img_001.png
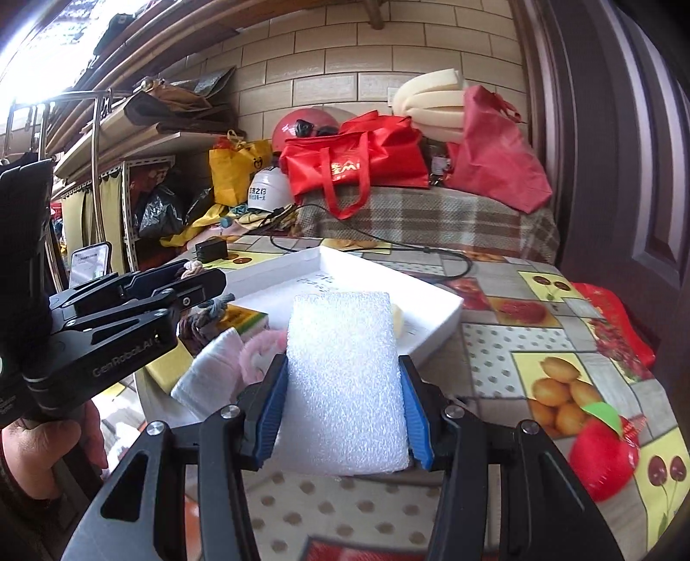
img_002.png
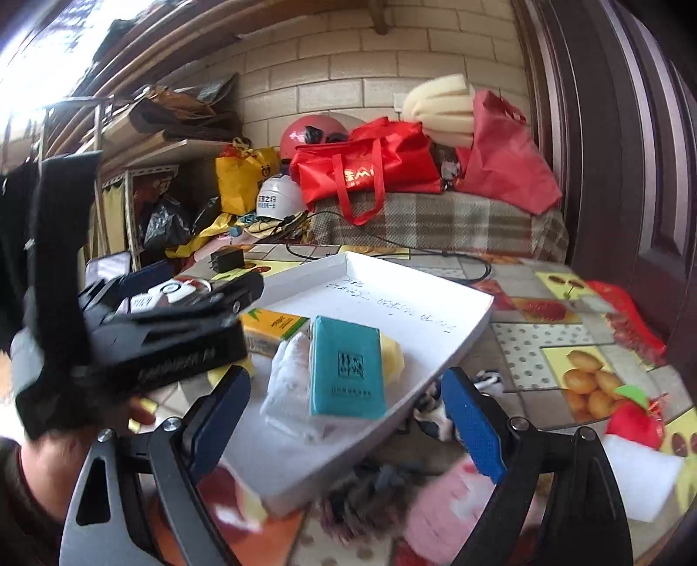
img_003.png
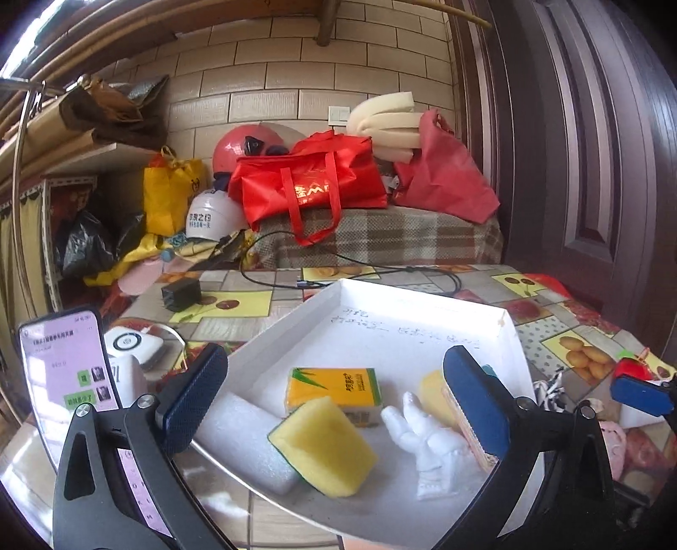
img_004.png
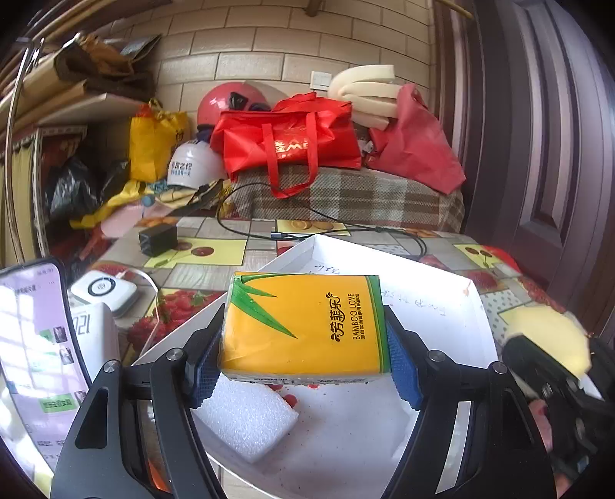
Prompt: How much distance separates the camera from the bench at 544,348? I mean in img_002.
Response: About 0.247 meters from the camera.

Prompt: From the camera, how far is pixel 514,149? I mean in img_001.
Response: 0.486 meters.

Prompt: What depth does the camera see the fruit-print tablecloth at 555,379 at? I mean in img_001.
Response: I'd say 0.195 meters.

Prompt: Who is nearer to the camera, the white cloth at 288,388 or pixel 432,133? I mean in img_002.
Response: Should be the white cloth at 288,388.

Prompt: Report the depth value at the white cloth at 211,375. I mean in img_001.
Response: The camera is 0.174 meters from the white cloth at 211,375.

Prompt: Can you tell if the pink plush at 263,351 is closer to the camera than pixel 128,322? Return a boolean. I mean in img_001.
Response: false

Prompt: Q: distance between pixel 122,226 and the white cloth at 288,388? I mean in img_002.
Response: Around 1.074 meters.

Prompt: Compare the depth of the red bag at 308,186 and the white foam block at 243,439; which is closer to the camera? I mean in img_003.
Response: The white foam block sits closer.

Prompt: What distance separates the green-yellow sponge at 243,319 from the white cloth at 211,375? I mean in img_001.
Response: Roughly 0.086 meters.

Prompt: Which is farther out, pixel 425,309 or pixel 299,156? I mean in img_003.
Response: Pixel 299,156 is further away.

